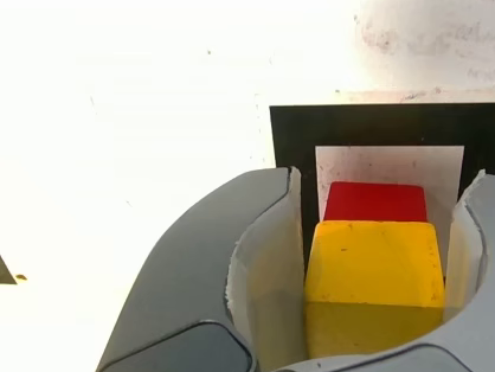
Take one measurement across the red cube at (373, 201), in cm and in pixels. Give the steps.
Physical span ≈ 4.1 cm
Edge pixels: (327, 201), (425, 202)
Span in pixels = sqrt((425 - 327)^2 + (202 - 201)^2) = 98 px
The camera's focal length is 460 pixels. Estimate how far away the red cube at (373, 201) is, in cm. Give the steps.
Distance = focal length * physical span / span in pixels = 460 * 4.1 / 98 = 19.2 cm
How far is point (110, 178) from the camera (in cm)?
22.5
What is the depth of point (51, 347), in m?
0.31
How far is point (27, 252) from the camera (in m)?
0.26
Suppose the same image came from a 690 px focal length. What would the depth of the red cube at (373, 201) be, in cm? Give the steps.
Distance = focal length * physical span / span in pixels = 690 * 4.1 / 98 = 28.9 cm
